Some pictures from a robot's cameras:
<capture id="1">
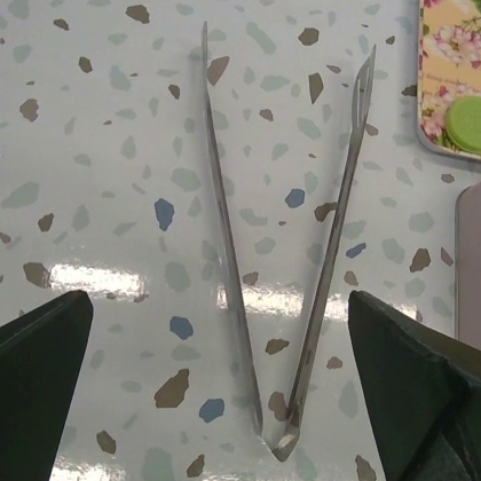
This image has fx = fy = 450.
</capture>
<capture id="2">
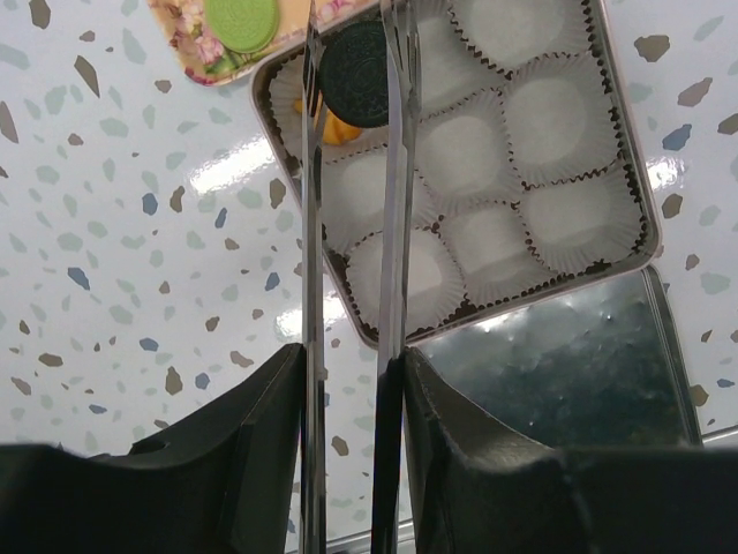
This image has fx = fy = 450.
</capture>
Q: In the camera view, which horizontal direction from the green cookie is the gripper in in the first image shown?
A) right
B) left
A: B
